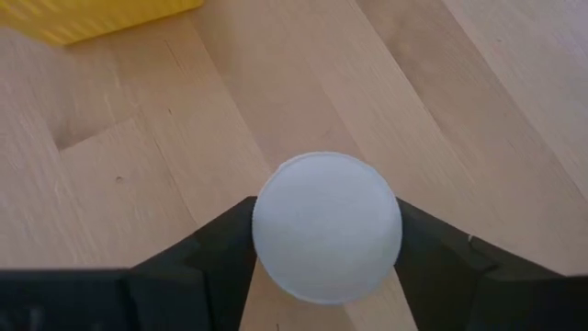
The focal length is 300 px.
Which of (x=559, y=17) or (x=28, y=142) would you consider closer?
(x=28, y=142)

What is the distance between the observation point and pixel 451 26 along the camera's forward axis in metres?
0.18

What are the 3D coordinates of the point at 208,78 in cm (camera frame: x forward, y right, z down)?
(16.9, -4.9, -5.0)

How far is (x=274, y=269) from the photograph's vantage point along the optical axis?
0.297 ft

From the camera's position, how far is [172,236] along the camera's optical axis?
0.492ft

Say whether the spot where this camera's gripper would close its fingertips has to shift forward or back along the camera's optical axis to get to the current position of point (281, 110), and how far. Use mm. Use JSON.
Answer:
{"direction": "forward", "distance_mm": 57}

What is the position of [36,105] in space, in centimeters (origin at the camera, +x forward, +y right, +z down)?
(16.3, -14.2, -3.4)

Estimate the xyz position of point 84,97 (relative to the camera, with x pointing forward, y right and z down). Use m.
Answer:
(0.165, -0.117, -0.038)

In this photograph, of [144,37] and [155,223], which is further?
[144,37]

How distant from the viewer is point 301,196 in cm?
9.5

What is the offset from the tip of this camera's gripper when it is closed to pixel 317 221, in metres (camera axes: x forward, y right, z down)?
(-0.017, -0.003, -0.002)

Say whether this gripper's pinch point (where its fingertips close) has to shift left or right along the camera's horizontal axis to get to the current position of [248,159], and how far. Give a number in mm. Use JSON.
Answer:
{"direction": "left", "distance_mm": 35}

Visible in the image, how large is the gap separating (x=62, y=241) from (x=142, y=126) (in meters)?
0.07

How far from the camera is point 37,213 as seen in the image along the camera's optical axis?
151 millimetres

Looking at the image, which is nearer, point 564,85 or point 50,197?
point 50,197

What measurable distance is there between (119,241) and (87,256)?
17 millimetres

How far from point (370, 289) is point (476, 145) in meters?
0.12

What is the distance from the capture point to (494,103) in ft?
0.56

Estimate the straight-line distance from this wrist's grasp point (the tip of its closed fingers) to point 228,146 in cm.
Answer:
7.5

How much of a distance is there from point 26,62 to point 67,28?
43 millimetres

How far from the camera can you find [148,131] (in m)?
0.16

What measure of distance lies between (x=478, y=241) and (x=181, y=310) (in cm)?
6.8

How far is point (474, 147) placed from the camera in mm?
163

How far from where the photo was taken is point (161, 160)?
6.23 inches

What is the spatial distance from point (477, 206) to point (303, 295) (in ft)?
0.38
